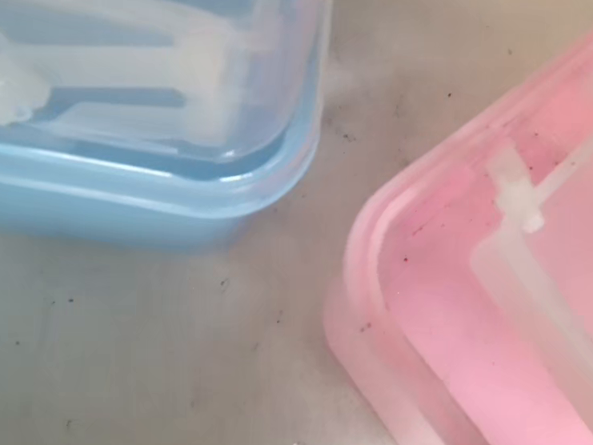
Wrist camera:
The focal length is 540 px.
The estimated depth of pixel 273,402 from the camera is 0.179 meters.
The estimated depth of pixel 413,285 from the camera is 0.198 meters.
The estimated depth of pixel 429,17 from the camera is 0.229 meters.
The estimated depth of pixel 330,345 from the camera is 0.187 meters.
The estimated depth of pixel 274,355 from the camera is 0.183 meters.
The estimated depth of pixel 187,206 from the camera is 0.117 meters.
